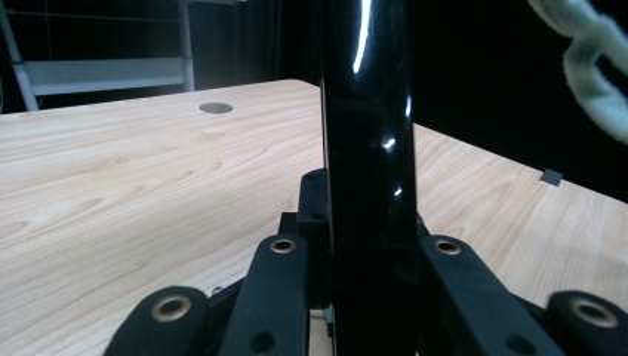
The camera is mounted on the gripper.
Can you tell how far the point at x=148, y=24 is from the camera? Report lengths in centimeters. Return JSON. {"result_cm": 161.3}
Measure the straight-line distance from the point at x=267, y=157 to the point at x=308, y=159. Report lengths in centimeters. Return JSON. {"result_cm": 4.9}
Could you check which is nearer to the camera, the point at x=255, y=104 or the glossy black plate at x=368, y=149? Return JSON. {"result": "glossy black plate at x=368, y=149"}
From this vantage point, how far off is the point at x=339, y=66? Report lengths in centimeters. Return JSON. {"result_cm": 6.7}
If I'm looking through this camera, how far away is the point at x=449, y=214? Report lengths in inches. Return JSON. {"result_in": 12.7}
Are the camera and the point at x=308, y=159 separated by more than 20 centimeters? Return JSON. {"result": true}
